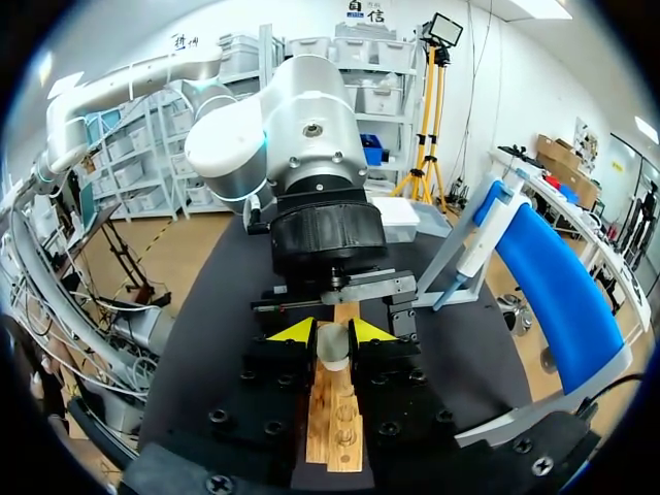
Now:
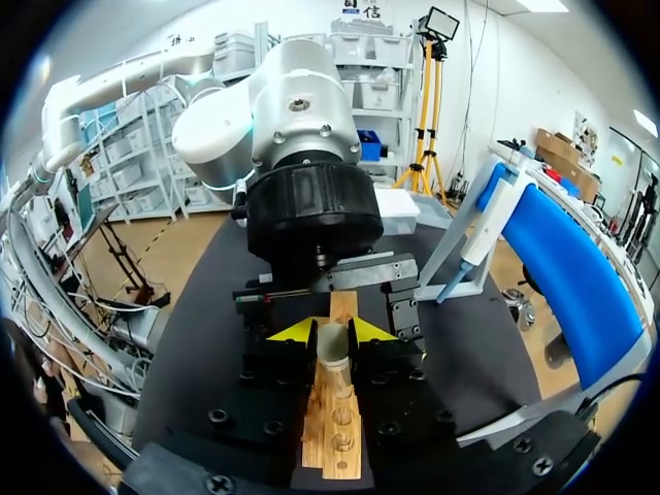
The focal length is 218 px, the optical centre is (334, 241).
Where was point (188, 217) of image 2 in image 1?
[189, 217]
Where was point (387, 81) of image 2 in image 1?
[390, 87]
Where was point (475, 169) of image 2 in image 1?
[475, 174]
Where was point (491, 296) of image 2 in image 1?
[486, 303]
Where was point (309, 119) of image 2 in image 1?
[323, 145]
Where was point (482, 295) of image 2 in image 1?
[477, 302]
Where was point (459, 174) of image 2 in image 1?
[459, 179]
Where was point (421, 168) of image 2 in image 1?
[421, 174]
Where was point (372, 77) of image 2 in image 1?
[375, 82]
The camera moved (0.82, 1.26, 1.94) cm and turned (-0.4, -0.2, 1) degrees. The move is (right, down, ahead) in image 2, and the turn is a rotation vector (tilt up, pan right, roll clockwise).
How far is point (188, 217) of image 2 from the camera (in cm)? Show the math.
In image 1: (189, 217)
Lens distortion: too large to triangulate
Estimated depth ≈ 209.5 cm
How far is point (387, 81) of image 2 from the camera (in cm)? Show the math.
In image 1: (390, 87)
Lens distortion: too large to triangulate
Estimated depth ≈ 119.2 cm
